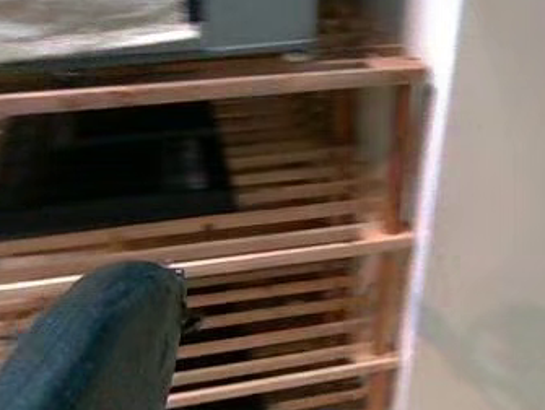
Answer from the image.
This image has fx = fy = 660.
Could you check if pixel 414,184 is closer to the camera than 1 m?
yes

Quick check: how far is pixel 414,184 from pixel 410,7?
17 cm

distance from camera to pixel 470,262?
67 cm

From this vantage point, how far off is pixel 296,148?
86 cm

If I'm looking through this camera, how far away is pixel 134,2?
51 cm

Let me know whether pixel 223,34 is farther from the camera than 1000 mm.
no

